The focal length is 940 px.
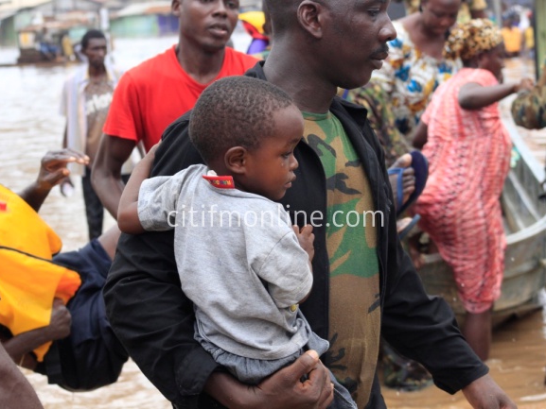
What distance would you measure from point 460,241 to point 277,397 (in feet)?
11.1

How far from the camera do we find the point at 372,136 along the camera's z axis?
8.36 ft

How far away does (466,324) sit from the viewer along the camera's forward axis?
539 centimetres

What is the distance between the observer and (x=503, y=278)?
565cm

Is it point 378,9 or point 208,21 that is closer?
point 378,9

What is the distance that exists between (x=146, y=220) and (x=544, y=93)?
3.28 m

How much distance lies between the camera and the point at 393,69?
5.31 metres

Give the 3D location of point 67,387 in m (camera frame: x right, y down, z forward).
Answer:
(-0.87, 0.78, 3.99)

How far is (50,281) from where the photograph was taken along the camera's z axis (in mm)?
3870

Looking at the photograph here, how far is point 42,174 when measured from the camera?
4.30 metres

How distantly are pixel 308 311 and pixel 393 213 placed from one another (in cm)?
49

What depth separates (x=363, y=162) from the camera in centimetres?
239

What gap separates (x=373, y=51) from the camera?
2.33m

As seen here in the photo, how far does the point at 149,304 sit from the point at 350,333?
0.55 m

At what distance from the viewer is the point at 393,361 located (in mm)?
5180

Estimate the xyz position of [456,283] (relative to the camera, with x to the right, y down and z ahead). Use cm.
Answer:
(105, 45, 539)

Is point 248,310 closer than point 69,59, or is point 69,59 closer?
point 248,310

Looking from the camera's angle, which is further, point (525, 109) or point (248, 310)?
point (525, 109)

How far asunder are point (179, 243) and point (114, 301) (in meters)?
0.22

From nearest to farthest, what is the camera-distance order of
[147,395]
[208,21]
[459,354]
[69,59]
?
1. [459,354]
2. [208,21]
3. [147,395]
4. [69,59]

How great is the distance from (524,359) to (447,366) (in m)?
3.18

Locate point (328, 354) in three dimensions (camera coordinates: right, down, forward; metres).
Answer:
(0.14, 0.37, 2.33)

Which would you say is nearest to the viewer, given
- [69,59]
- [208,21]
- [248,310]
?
[248,310]
